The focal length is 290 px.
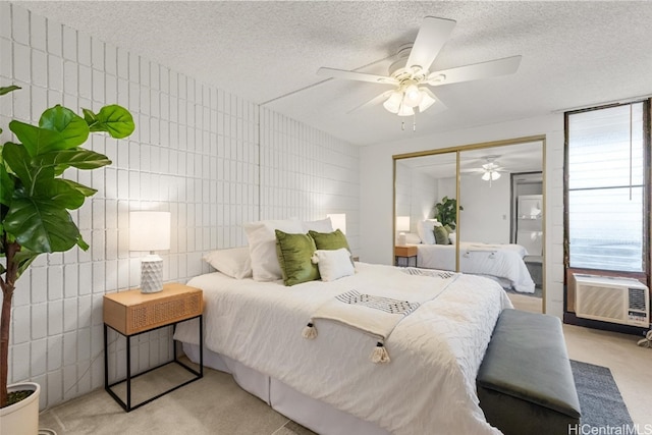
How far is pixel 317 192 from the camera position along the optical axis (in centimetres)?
403

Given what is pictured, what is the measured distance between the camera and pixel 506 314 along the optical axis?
2199 millimetres

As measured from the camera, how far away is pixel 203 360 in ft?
7.72

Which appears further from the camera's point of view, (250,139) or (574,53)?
(250,139)

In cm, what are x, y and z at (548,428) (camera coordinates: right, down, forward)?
(92, 87, 120)

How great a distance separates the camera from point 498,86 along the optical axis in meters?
2.69

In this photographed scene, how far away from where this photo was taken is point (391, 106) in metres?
2.31

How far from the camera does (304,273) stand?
2291 mm

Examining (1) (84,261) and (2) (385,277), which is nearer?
(1) (84,261)

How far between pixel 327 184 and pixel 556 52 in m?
2.78

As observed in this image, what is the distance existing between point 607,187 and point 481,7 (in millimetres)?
2781

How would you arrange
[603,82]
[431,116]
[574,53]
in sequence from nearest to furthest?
[574,53] < [603,82] < [431,116]

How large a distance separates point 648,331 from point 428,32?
3.57 meters

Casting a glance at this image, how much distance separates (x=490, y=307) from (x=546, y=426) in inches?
30.9

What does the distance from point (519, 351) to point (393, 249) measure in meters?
2.99

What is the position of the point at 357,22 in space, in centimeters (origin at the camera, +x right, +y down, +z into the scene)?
(19, -122, 180)

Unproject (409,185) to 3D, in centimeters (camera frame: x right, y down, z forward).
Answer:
(130, -50, 453)

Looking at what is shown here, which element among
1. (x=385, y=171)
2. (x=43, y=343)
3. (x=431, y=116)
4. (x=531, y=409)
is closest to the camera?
(x=531, y=409)

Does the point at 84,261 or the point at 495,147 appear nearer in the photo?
the point at 84,261

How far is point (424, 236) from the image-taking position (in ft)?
14.2

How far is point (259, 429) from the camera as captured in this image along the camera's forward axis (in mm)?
1648

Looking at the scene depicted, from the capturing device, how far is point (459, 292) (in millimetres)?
1990

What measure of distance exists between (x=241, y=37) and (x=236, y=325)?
199 cm
